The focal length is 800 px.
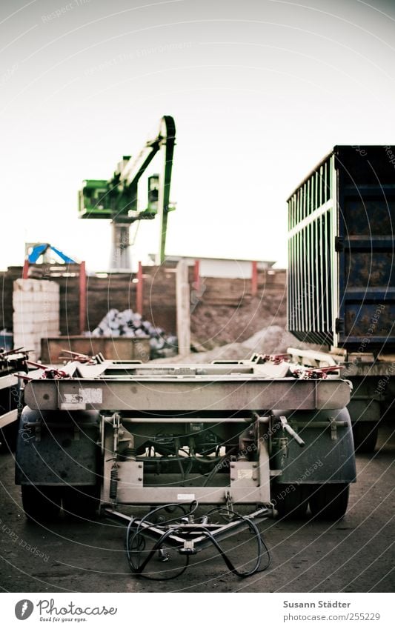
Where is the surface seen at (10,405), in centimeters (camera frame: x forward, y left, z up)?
(920, 215, -105)

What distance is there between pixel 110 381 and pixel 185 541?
1273mm

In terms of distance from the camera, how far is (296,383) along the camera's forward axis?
5445 millimetres

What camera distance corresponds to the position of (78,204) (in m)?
9.90

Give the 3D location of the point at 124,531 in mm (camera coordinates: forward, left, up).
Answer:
(5574, 506, -1514)

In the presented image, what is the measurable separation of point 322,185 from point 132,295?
539 inches

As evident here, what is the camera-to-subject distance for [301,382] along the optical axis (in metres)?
5.44

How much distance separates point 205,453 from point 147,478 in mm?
599

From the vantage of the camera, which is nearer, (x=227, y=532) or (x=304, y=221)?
(x=227, y=532)

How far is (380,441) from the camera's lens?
1002 centimetres

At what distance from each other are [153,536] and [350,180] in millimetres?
4975

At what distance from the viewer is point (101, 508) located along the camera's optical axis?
5203 millimetres

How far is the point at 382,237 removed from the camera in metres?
8.55

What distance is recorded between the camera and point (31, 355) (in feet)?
59.5

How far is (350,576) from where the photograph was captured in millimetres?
4547

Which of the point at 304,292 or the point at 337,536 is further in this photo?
the point at 304,292

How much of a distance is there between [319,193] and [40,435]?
5093 mm

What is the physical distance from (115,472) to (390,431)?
6181mm

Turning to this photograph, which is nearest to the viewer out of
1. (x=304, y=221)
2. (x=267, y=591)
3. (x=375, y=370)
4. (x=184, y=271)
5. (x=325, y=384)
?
(x=267, y=591)

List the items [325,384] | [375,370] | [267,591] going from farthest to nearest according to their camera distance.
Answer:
1. [375,370]
2. [325,384]
3. [267,591]

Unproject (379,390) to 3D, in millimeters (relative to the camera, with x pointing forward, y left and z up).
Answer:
(8703, -1984, -831)

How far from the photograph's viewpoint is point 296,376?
5.93m

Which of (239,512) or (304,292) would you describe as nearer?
(239,512)
